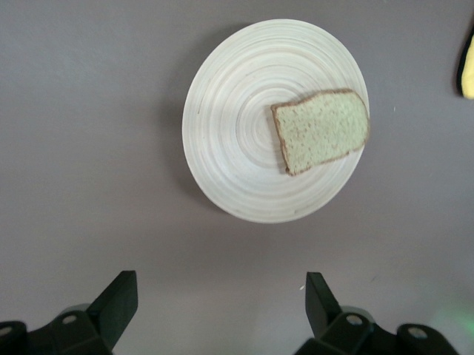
**Would swinging the camera right bring the bread at (323, 127) closer to the middle of the image?**
yes

**Would an arrow drawn from the gripper pointing toward the bread at (323, 127) aim to the right or left?**
right

